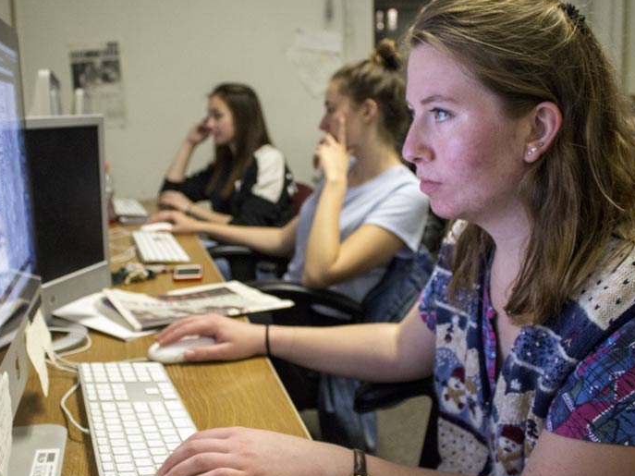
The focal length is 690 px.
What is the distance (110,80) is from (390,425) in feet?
7.38

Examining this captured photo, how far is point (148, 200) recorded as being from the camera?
3.46 meters

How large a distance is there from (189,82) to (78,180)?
2.42 metres

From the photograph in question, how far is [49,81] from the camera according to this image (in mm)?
1848

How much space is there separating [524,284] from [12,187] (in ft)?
2.16

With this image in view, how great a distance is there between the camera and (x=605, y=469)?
0.73 meters

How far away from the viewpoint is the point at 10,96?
904mm

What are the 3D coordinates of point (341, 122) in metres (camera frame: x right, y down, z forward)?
(0.07, -0.32, 1.89)

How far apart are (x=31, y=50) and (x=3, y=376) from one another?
308 cm

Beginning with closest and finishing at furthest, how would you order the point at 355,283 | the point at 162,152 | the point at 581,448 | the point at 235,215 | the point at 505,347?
the point at 581,448 → the point at 505,347 → the point at 355,283 → the point at 235,215 → the point at 162,152

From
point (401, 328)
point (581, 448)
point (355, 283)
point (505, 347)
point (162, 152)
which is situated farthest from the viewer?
point (162, 152)

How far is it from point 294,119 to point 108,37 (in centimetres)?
103

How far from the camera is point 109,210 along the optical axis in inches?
102

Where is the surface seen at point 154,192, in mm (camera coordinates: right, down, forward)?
(-856, -238, 3614)

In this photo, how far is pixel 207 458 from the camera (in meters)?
0.69

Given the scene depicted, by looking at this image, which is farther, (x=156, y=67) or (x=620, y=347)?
(x=156, y=67)

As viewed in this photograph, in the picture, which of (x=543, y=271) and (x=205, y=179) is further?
(x=205, y=179)

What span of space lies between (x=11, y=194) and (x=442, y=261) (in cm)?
64

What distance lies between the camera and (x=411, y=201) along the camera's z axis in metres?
1.72

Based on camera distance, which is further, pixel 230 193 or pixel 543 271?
pixel 230 193

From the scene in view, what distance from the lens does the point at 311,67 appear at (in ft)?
12.1

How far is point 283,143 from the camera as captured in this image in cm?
373

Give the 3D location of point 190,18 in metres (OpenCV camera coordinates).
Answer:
(-0.65, -1.12, 3.50)
